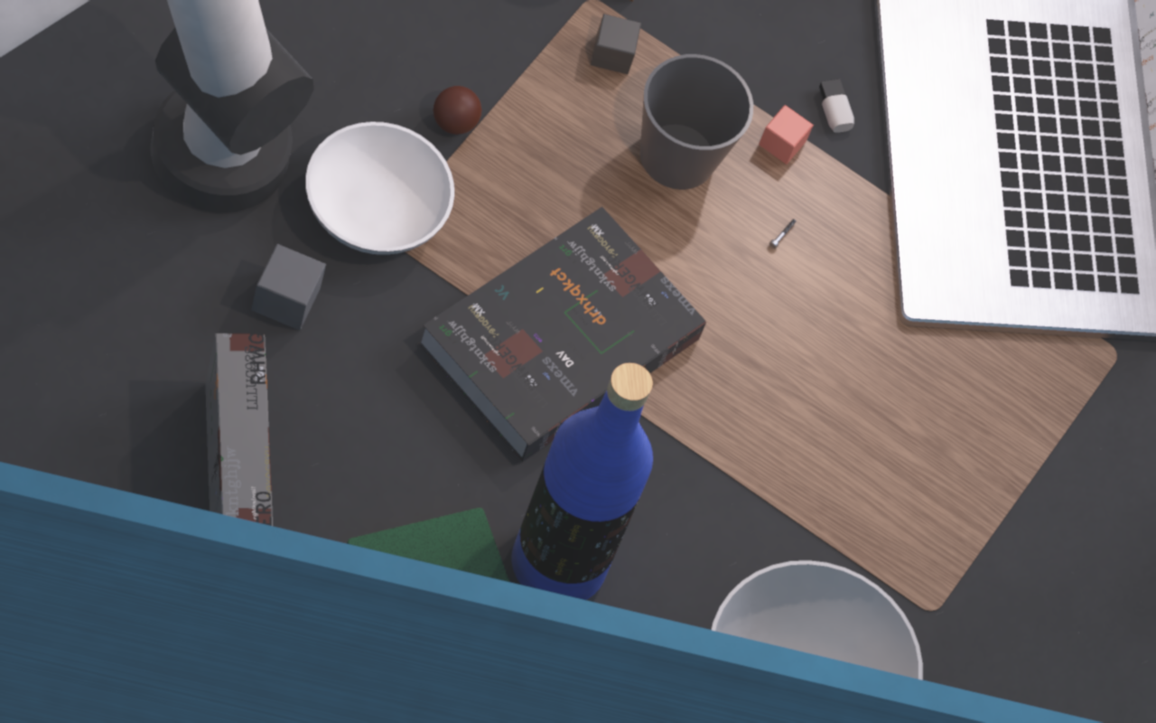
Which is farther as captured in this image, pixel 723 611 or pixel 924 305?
pixel 924 305

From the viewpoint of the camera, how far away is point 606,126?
10.855 ft

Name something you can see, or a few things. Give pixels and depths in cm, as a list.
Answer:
- bowl (379, 188): 323.6 cm
- bottle (587, 492): 292.8 cm

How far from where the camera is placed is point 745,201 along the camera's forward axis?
10.818ft

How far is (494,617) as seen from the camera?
2.636 metres

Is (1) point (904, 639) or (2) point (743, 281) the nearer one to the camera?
(1) point (904, 639)

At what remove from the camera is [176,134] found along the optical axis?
3192 millimetres

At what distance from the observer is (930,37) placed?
339.5 cm

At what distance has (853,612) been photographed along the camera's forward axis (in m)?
3.093

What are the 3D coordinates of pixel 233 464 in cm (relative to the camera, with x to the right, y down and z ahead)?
(-26.0, 7.8, 300.6)

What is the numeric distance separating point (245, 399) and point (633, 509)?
1.020 feet

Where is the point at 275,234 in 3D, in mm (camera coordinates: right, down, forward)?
(-244, -102, 3205)

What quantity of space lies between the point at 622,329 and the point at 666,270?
0.302 feet

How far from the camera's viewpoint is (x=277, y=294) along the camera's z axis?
3131 millimetres

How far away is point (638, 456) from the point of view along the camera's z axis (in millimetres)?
2923

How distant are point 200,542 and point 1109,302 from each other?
0.986 metres

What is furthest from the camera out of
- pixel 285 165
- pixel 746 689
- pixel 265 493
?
pixel 285 165

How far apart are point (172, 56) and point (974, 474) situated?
72.5cm
